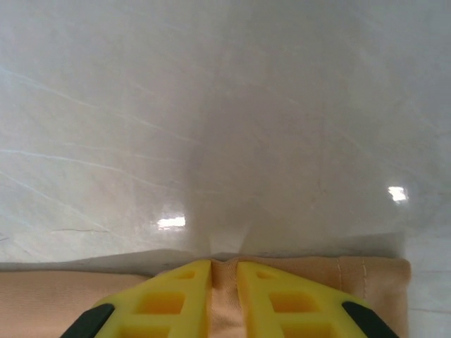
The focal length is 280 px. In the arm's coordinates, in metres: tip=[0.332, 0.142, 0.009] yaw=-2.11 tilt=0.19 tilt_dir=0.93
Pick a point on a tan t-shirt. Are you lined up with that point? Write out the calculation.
Tan t-shirt: at (366, 282)
Going straight down, the gripper lands at: (226, 274)
Gap right in the image ≈ 0.041 m
Gap up in the image ≈ 0.007 m, ignoring height (the point only appears below the landing spot because of the viewpoint)
Image right, in the arm's axes = (cos(yaw), sin(yaw)) = (cos(-2.11), sin(-2.11)) = (-0.513, -0.858)
Image up, in the arm's axes = (-sin(yaw), cos(yaw)) = (0.858, -0.513)
Move = gap right × image right + gap up × image up = 0.041 × (-0.513, -0.858) + 0.007 × (0.858, -0.513) = (-0.015, -0.039) m
Goal = tip + move = (0.332, 0.142) + (-0.015, -0.039) = (0.317, 0.103) m
Distance to move = √((-0.015)² + (-0.039)²) = 0.042 m
Lined up (within 0.02 m)? 0.042 ≥ 0.02, so no
